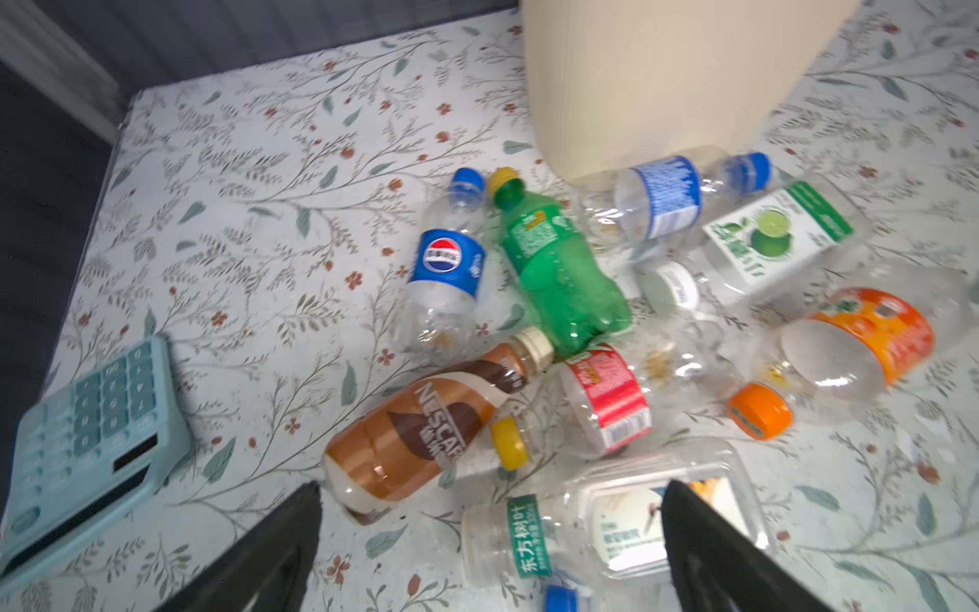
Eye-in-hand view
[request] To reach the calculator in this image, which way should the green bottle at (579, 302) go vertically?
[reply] down
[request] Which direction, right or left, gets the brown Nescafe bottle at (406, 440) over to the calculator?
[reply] left
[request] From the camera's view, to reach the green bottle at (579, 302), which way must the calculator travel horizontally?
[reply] right
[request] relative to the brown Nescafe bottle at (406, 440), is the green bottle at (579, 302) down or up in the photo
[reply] up
